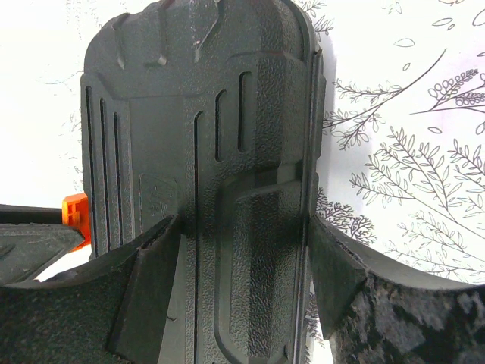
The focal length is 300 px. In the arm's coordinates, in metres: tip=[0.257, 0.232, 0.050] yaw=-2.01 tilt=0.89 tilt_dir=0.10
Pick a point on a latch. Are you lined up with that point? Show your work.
Latch: pixel (76, 213)
Spot straight below the gripper: (243, 222)
Gap right in the image ≈ -0.114 m
Gap up in the image ≈ -0.004 m
Image right, in the arm's axes = (cos(yaw), sin(yaw)) = (cos(-2.01), sin(-2.01)) = (-0.425, -0.905)
Image up, in the arm's axes = (-sin(yaw), cos(yaw)) = (0.905, -0.425)
Move = gap right × image right + gap up × image up = -0.114 × (-0.425, -0.905) + (-0.004) × (0.905, -0.425) = (0.045, 0.105) m
Goal = tip + move = (0.257, 0.232) + (0.045, 0.105) = (0.302, 0.337) m
Distance to move = √(0.045² + 0.105²) = 0.114 m
Lined up (within 0.02 m)? 0.114 ≥ 0.02, so no
